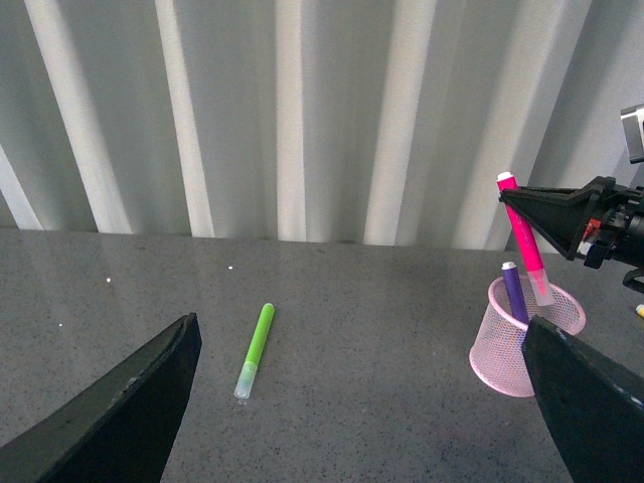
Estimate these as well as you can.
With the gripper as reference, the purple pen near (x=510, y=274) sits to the right.
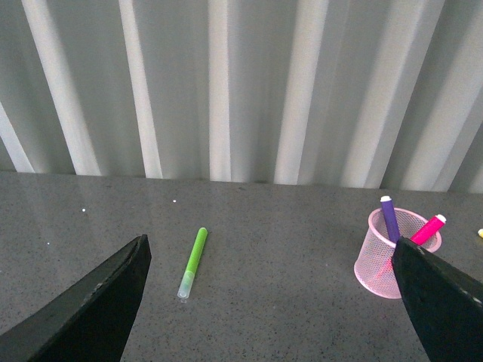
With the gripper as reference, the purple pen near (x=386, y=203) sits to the right.
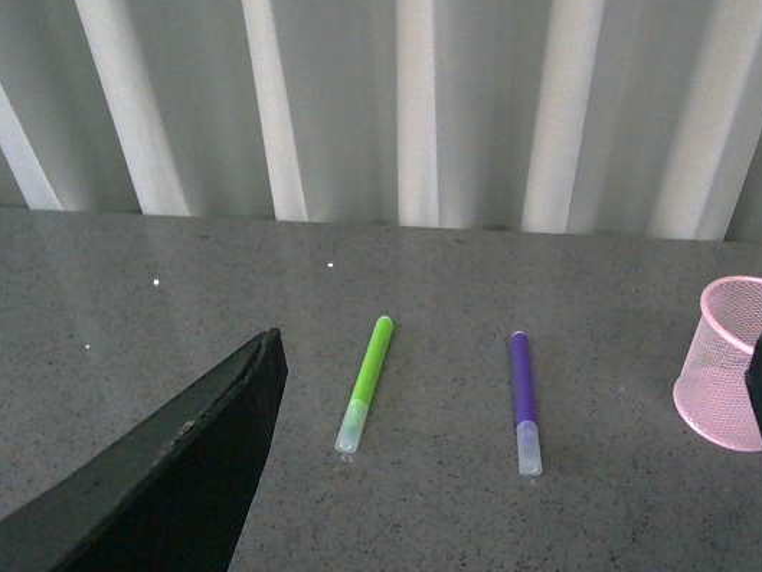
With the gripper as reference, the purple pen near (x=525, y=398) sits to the right.
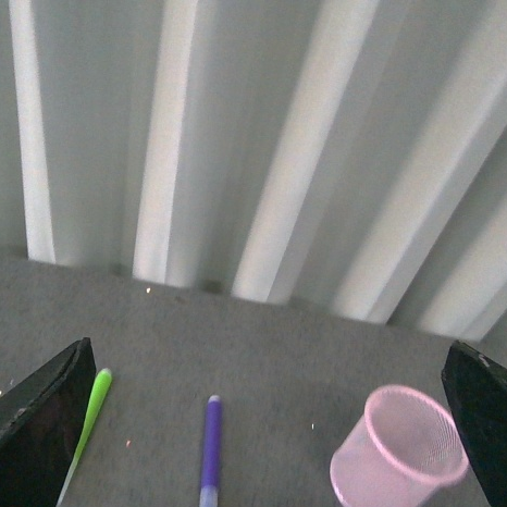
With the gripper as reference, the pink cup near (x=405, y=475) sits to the right.
